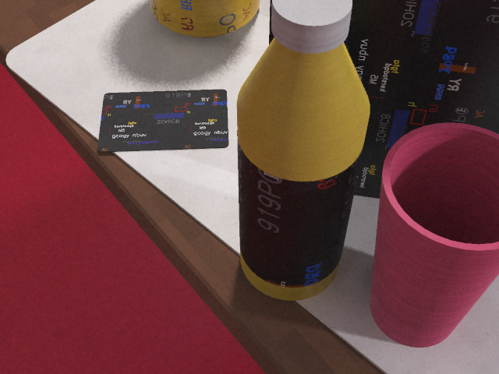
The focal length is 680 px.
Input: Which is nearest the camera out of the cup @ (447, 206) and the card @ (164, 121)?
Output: The cup.
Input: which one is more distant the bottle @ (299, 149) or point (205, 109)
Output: Point (205, 109).
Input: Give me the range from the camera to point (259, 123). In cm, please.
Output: 28.3 cm.
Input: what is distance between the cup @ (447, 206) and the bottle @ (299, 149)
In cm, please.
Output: 10.5 cm.
